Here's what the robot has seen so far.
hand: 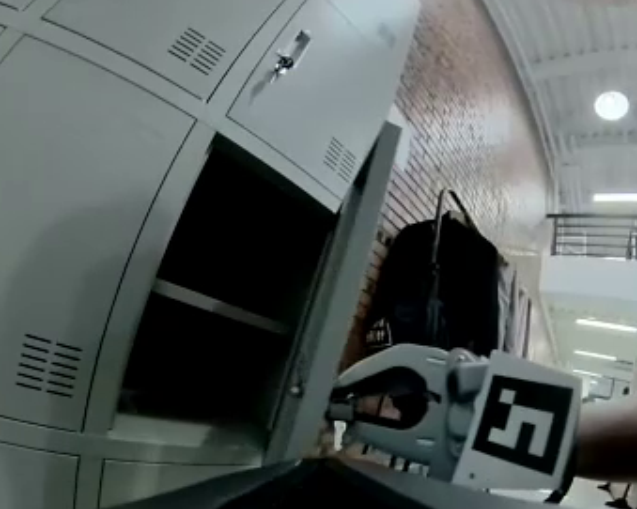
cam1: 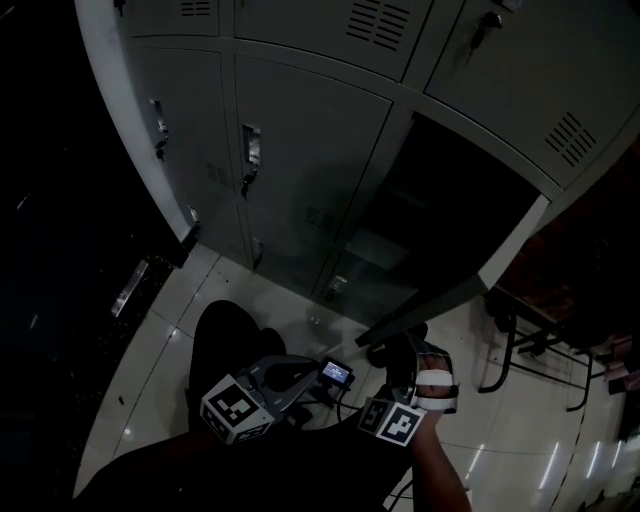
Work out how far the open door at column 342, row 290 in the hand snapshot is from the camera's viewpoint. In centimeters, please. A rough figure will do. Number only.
33

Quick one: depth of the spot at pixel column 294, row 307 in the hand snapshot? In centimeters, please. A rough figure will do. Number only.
49

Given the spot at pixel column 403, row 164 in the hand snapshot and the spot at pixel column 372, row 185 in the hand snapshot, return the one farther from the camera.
spot at pixel column 403, row 164 in the hand snapshot

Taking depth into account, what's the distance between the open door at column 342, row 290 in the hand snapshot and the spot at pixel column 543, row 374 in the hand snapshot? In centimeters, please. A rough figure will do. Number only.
23

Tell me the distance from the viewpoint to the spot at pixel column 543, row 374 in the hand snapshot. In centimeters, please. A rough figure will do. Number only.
13

